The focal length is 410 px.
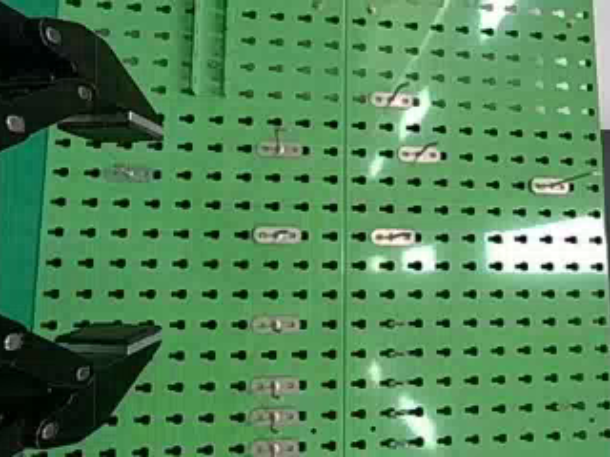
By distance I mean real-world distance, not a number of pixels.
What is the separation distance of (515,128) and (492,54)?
166mm

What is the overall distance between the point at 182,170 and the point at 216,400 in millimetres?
433

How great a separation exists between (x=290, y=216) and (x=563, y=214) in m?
0.559

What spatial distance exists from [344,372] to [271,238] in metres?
0.286

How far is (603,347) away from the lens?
787 mm

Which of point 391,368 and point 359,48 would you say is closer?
point 391,368

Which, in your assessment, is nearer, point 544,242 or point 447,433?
point 447,433

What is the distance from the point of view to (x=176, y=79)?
2.681 feet

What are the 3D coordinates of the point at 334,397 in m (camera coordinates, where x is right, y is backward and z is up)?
(0.056, -0.764, -0.316)

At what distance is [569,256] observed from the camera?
798 millimetres

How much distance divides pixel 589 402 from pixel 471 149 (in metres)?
0.560

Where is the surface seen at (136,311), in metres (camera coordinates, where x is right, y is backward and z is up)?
(-0.306, -0.773, -0.152)

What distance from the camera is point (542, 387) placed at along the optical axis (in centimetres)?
77.1

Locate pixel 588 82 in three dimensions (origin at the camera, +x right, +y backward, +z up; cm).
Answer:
(61.0, -83.8, 31.5)

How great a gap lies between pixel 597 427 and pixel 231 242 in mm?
807

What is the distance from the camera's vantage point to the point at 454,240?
31.38 inches

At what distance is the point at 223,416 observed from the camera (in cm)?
75.8

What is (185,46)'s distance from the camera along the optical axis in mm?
824

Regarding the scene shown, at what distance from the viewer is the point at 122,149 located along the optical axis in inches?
31.58

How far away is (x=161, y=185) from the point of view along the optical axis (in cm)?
79.7
